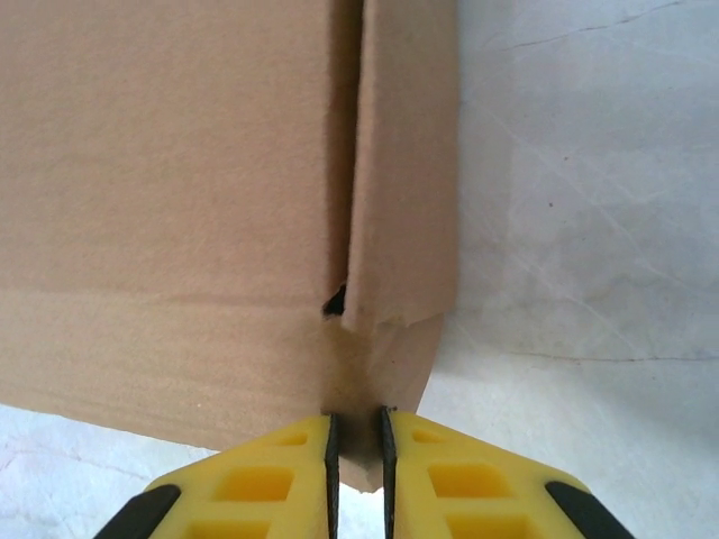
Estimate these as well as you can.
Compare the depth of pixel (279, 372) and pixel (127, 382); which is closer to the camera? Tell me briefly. Closer: pixel (279, 372)
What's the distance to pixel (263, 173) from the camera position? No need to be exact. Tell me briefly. Pixel (263, 173) sits about 0.10m away.
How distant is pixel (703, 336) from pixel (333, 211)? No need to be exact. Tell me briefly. About 0.08m.
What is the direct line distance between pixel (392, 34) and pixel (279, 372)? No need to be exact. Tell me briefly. Roughly 0.08m.
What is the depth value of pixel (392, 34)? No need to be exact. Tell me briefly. Maybe 0.09m.
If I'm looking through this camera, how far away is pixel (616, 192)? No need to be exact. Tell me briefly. It's 0.10m away.
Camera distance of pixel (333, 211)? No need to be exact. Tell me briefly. That's 0.09m.
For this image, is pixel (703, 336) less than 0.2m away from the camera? Yep
